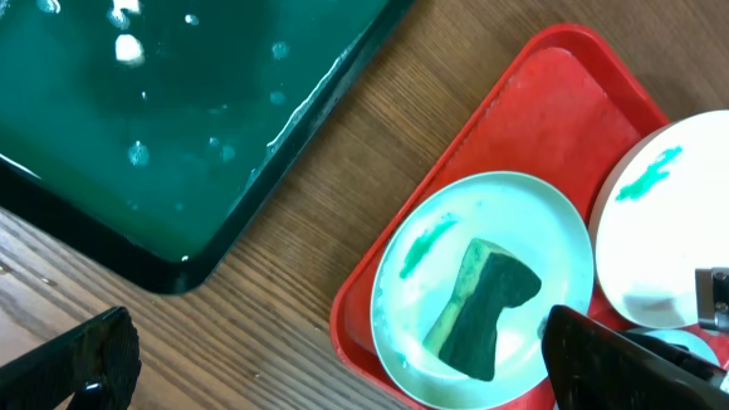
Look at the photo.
Is the target, the red tray @ (564, 113), left or right of where the fingers are? right
What is the distance between the camera and the plate @ (504, 208)? Give it in inches. Round it. Leave out the unit. 12
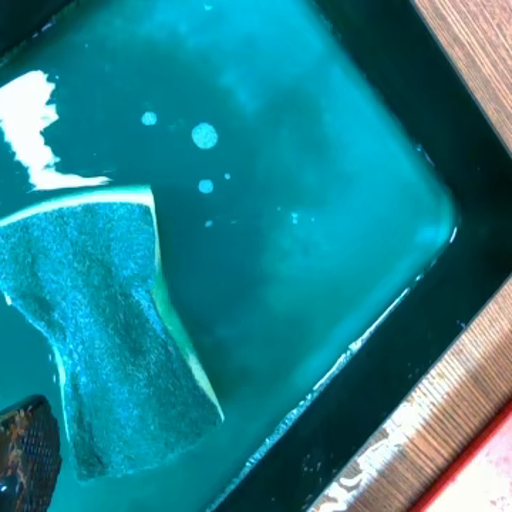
Is the target, the sponge @ (70, 253), left or right of where the fingers are? left
What is the distance between the camera and the sponge @ (70, 253)? Give it in inches. Round it. Leave out the unit. 6
